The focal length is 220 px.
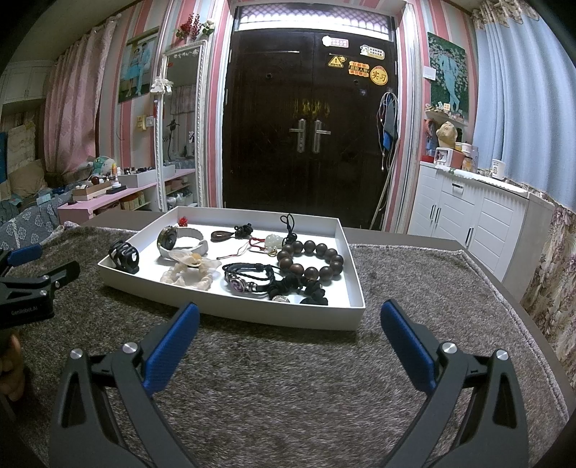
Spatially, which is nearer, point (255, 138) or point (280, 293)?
point (280, 293)

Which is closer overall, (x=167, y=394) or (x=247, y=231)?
(x=167, y=394)

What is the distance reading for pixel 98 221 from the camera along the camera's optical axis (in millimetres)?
426

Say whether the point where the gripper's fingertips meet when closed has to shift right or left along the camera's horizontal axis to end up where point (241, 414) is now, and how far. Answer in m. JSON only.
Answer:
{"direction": "left", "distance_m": 0.035}

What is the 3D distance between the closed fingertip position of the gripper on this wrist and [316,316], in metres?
0.081

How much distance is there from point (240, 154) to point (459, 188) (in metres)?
1.605

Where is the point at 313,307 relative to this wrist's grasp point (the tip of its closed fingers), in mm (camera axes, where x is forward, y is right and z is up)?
(62, 21, -28)

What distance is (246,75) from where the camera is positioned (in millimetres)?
1451

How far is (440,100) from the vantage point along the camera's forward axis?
111.0cm

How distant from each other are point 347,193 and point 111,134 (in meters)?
2.214

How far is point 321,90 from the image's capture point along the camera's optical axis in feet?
4.809

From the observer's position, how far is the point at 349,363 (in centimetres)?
17.0

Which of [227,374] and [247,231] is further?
[247,231]

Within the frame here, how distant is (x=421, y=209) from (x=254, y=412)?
1.545m

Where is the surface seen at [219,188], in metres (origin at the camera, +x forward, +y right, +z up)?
(1.799, -0.587, 0.412)

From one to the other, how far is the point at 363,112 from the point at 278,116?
0.677 m

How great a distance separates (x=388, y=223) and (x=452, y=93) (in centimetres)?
125.4

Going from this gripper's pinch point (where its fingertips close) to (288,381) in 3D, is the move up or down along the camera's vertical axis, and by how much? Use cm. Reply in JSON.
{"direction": "down", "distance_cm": 8.1}

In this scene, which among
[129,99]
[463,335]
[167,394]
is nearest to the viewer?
[167,394]

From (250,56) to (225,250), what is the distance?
1861 mm

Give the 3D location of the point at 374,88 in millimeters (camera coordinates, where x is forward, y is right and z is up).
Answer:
(1403, 693, 1204)

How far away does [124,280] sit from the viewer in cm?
20.6

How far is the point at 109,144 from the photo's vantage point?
1411 millimetres

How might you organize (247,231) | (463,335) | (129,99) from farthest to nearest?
(129,99) → (247,231) → (463,335)

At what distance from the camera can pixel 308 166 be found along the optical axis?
1.721 meters

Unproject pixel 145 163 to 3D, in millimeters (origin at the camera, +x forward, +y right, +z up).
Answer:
(1481, -1179, 600)

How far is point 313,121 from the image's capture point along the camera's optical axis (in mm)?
1576
